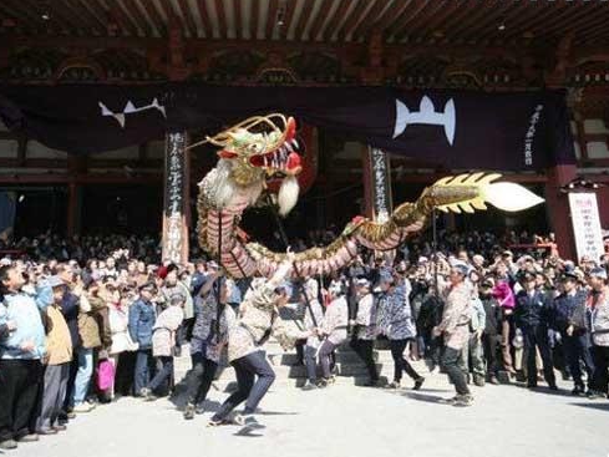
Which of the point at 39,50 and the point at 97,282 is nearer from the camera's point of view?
the point at 97,282

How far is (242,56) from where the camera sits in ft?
35.6

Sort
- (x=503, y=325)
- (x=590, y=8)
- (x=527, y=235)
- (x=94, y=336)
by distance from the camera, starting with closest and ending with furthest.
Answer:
(x=94, y=336) < (x=503, y=325) < (x=590, y=8) < (x=527, y=235)

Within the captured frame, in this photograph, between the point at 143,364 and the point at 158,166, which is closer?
the point at 143,364

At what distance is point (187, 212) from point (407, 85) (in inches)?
218

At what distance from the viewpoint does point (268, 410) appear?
5506 mm

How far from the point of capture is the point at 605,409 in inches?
207

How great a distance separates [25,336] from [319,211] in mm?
11095

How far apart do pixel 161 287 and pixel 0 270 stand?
348 centimetres

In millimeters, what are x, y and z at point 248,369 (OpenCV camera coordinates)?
(-545, 1376, 4609)

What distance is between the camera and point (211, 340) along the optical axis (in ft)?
17.5

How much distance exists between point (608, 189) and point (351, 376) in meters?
10.5

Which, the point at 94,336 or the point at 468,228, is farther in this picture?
the point at 468,228

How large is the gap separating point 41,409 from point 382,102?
316 inches

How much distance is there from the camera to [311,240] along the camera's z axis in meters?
13.1

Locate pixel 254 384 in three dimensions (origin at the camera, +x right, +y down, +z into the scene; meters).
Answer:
(-0.50, 1.56, 4.71)

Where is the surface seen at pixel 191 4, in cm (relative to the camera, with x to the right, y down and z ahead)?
(-206, -408, 875)

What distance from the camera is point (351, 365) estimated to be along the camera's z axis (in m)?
7.54

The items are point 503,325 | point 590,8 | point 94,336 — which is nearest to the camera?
point 94,336

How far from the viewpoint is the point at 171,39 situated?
9424 millimetres

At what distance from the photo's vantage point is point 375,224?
17.6 feet

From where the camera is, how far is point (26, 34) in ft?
31.3

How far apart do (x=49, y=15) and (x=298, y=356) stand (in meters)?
7.71
